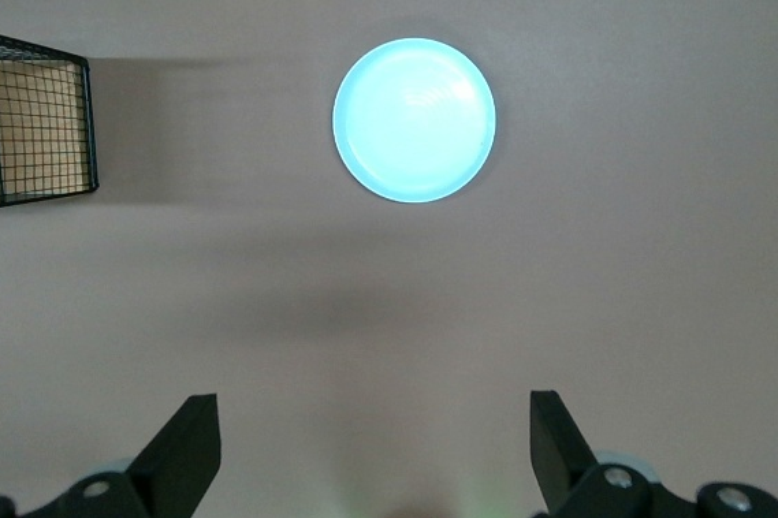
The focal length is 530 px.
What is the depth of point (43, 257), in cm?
65.2
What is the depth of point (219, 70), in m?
0.615
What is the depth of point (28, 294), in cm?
66.0
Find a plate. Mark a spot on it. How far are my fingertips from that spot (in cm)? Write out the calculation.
Where the fingertips would meet: pixel (374, 402), depth ≈ 16.4 cm
Plate: pixel (413, 108), depth ≈ 61.3 cm
Ahead = object depth - fingertip depth = 61.3 - 16.4 = 44.9 cm
Right of the fingertips ≈ 1.6 cm
Down from the fingertips ≈ -17.7 cm
Straight-line distance = sqrt(ahead^2 + right^2 + down^2) = sqrt(44.9^2 + 1.6^2 + (-17.7)^2) = 48.3 cm
